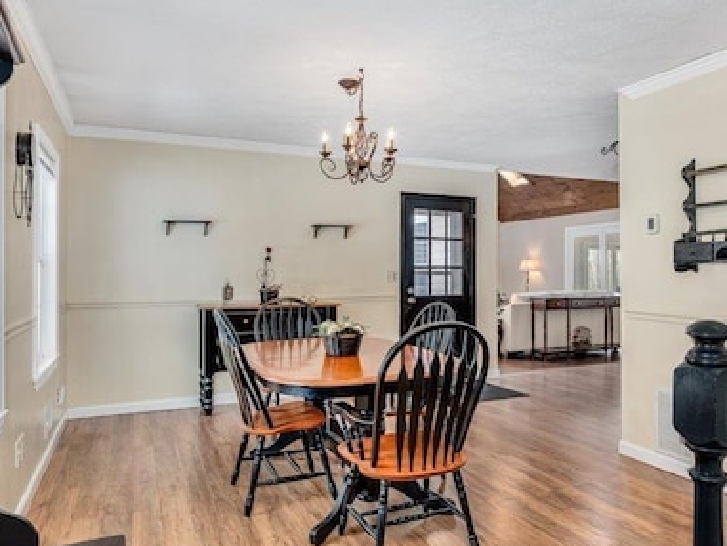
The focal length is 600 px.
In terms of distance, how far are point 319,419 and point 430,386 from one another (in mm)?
1069

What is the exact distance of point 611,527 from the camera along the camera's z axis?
2708 mm

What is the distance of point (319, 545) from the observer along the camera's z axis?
263cm

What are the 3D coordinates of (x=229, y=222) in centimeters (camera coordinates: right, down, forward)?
(-119, -45, 554)

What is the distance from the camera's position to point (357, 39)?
3.03 meters

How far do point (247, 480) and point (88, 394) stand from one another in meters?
2.24

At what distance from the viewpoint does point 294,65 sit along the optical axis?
11.4 ft

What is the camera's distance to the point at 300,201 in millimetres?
5785

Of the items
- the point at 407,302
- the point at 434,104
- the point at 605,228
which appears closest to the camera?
the point at 434,104

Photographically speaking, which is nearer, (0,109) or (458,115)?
(0,109)

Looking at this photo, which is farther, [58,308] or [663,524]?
[58,308]

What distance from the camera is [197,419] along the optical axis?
498 centimetres

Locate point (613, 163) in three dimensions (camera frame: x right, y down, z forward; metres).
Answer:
(2.66, -1.16, 6.19)

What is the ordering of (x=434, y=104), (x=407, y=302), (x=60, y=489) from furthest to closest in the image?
(x=407, y=302) → (x=434, y=104) → (x=60, y=489)

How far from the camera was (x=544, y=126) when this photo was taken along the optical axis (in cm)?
474

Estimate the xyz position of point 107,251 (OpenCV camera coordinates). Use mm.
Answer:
(-2097, -178, 5152)

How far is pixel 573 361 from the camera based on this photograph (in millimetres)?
7794

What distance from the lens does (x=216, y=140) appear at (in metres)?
5.43

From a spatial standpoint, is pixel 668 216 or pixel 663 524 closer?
pixel 663 524

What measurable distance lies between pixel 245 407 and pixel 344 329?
0.63 metres

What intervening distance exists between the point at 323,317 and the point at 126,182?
6.56 feet

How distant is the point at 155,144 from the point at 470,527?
13.7 ft

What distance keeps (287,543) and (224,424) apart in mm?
2234
